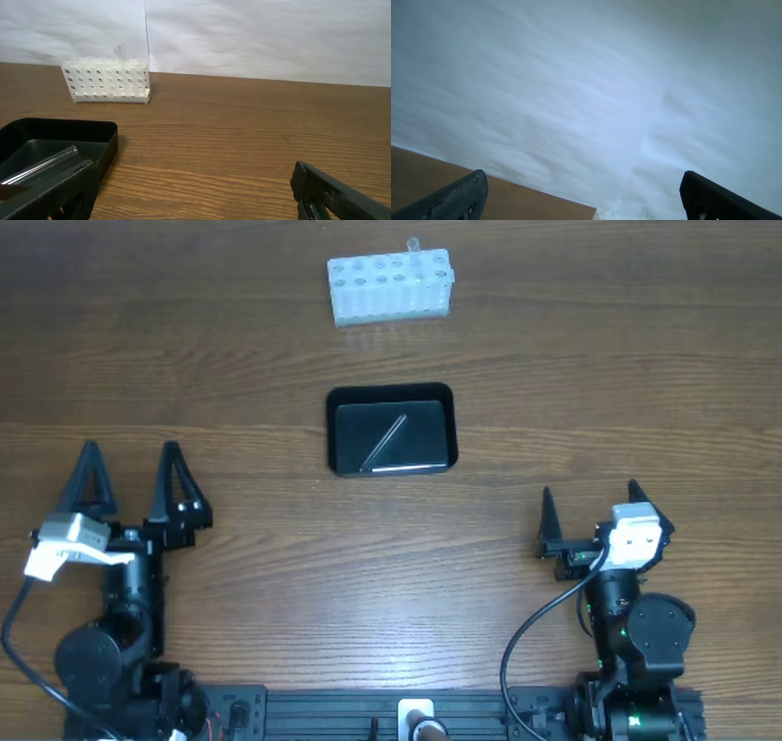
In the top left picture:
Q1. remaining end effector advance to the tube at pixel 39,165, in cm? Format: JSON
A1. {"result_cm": 15.3}

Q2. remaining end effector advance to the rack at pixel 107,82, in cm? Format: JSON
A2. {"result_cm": 35.8}

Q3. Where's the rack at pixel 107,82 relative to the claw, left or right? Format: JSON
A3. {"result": "left"}

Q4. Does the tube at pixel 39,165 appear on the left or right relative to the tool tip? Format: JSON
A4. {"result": "left"}

